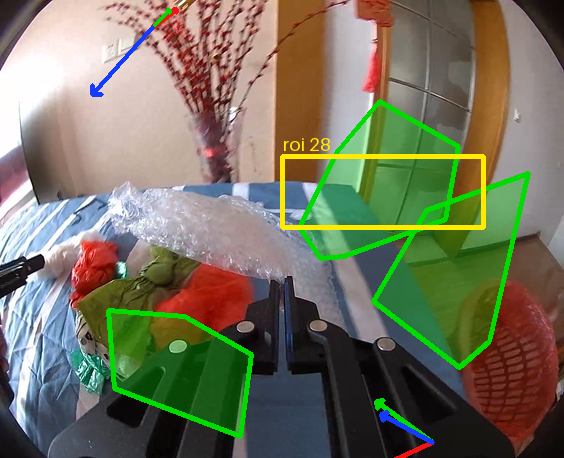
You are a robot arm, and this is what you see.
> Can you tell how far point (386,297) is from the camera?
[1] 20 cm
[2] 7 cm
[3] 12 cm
[1] 20 cm
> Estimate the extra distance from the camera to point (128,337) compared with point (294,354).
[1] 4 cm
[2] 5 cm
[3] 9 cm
[2] 5 cm
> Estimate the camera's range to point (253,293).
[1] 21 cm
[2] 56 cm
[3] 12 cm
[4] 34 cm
[1] 21 cm
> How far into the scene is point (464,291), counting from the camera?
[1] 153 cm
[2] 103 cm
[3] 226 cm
[2] 103 cm
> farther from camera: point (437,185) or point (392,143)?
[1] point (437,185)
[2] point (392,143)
[1] point (437,185)
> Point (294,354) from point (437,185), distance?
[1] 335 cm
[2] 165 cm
[2] 165 cm
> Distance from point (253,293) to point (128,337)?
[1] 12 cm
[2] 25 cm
[1] 12 cm
